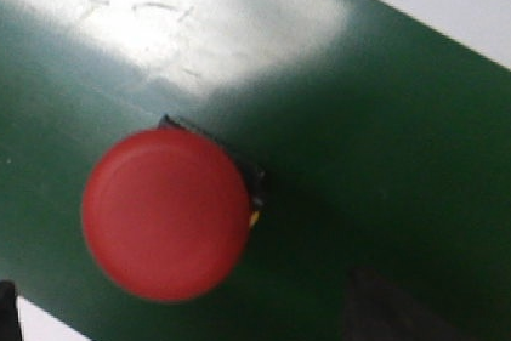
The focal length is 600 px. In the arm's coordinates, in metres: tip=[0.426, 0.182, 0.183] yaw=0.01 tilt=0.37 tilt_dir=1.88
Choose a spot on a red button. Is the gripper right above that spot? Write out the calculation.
Red button: pixel (164, 199)
Going straight down, the gripper lands at: (197, 305)
Gap right in the picture: about -0.007 m
Gap up in the picture: about 0.023 m
Picture right, in the arm's axes = (cos(yaw), sin(yaw)) = (cos(0.01), sin(0.01)) = (1.000, 0.010)
Picture up, in the arm's axes = (-sin(yaw), cos(yaw)) = (-0.010, 1.000)
Move = gap right * picture right + gap up * picture up = -0.007 * (1.000, 0.010) + 0.023 * (-0.010, 1.000) = (-0.007, 0.023) m
New position = tip + move = (0.426, 0.182) + (-0.007, 0.023) = (0.419, 0.205) m
Distance to move = sqrt((-0.007)^2 + 0.023^2) = 0.024 m
Lined up (within 0.02 m)? 0.024 >= 0.02, so no
